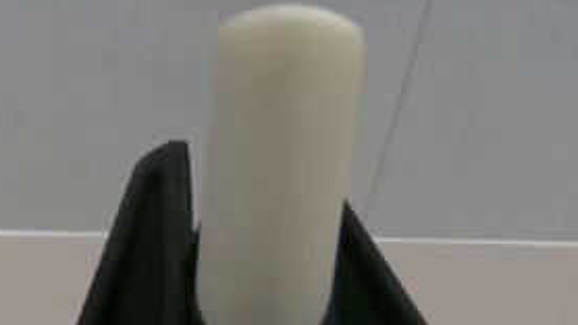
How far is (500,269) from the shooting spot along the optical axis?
27.21 inches

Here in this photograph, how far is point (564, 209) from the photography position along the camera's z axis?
2.317 feet

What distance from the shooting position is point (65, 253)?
60.5cm

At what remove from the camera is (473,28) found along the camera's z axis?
582mm

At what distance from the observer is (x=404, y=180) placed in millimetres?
654

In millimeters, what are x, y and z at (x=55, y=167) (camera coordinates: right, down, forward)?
(-210, 4, 584)

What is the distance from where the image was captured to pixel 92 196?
0.607 metres

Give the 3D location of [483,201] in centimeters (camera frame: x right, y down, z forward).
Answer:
(18.0, 3.8, 68.4)

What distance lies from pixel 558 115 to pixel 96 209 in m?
0.419

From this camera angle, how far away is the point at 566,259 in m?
0.727

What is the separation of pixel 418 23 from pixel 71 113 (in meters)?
0.292

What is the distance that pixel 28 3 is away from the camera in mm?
503

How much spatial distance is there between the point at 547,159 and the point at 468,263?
0.394 feet

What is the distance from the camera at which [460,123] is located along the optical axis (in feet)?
2.065

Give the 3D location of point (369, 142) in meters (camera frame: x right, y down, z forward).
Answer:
(0.066, -0.016, 0.622)
